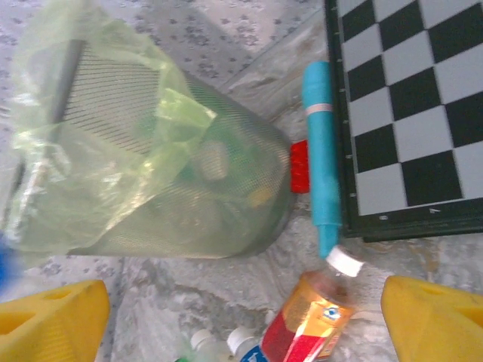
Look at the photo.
What would it take, sideways and vertically, for the arm to point at the checkerboard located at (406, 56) (millimeters)? No need to be exact. Return JSON. Positive means right and up.
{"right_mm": 152, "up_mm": 61}
Approach-axis distance from fingertips to the teal tube located at (318, 90), please. [millimeters] No need to be exact. Return JSON.
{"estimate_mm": 288}
Distance and direction, both horizontal and vertical, from the gripper's aim to the teal tube located at (318, 90) (millimeters)? No need to be exact. Return JSON. Positive means right and up.
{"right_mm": 89, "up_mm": 21}
how much further does the gripper need to advance to be level with the checkerboard
[millimeters] No need to be exact. Return JSON.
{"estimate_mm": 224}
